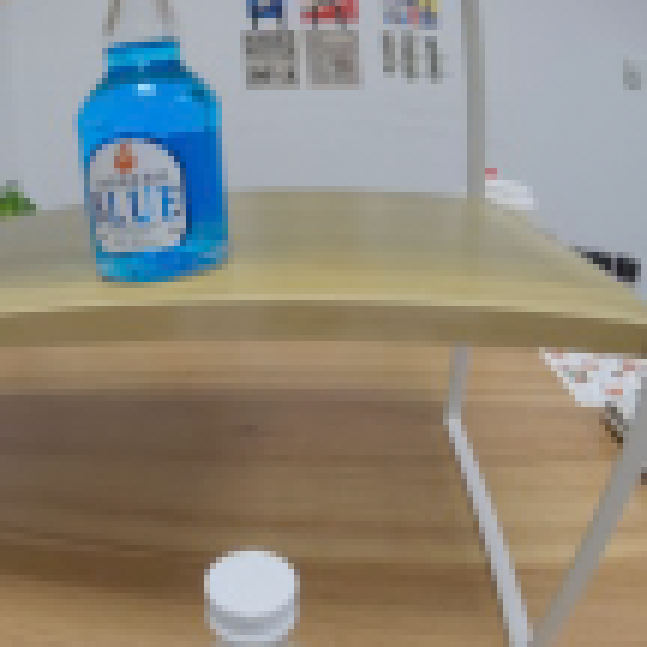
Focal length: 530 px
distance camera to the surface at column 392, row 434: 13.8in.
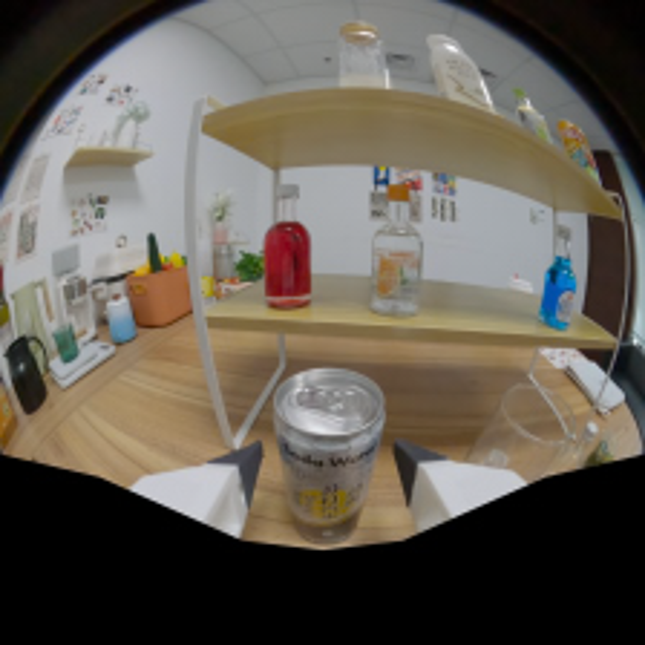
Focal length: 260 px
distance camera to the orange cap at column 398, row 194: 6.3in.
